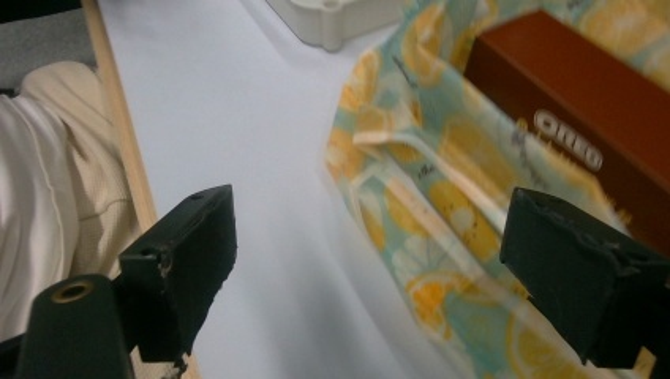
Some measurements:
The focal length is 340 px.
The camera is separated from the cream-clothed lap at (38, 158) by 24 centimetres.
The camera is separated from the spot at (150, 188) by 21 centimetres.
The camera is separated from the box at (569, 101) by 17 centimetres.
